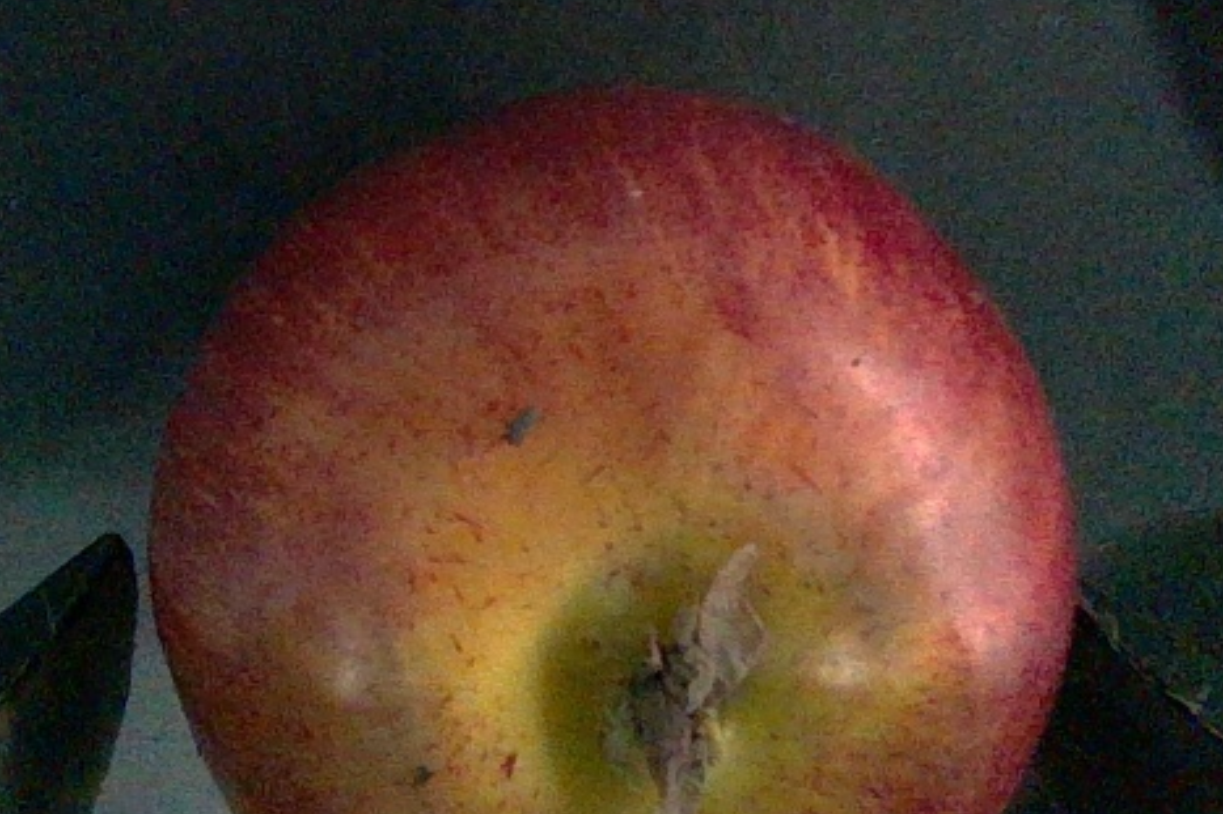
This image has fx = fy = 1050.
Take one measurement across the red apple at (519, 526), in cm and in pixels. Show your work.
Physical span ≈ 6.6 cm
Endpoints: (153, 526), (1072, 526)
Span in pixels = 1072 − 153 = 919 px
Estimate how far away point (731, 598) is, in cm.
6.5
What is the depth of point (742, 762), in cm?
6.7
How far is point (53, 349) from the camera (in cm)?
11.6
